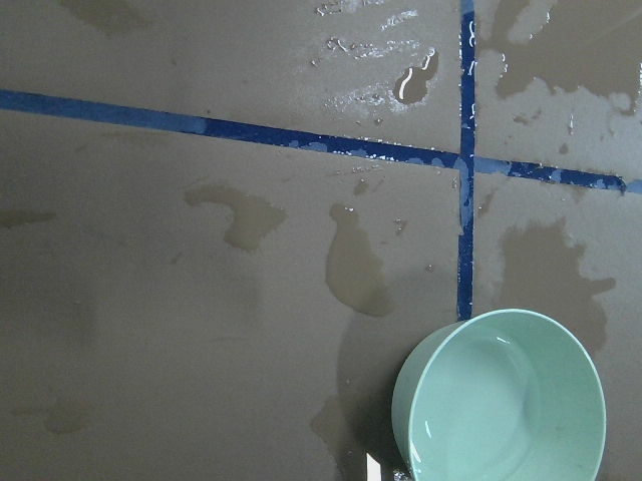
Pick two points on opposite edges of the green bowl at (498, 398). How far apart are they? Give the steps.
Actual size ≈ 11.7 cm
Edge pixels: (393, 395), (602, 395)
Apparent size = 602 - 393 = 209 px
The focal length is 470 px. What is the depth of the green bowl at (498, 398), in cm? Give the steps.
Distance = focal length * actual size / apparent size = 470 * 11.7 / 209 = 26.3 cm
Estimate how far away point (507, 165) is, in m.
0.30
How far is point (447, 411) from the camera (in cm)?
27.0
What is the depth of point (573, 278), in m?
0.31
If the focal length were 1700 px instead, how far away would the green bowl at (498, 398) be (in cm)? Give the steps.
Distance = focal length * actual size / apparent size = 1700 * 11.7 / 209 = 95.2 cm
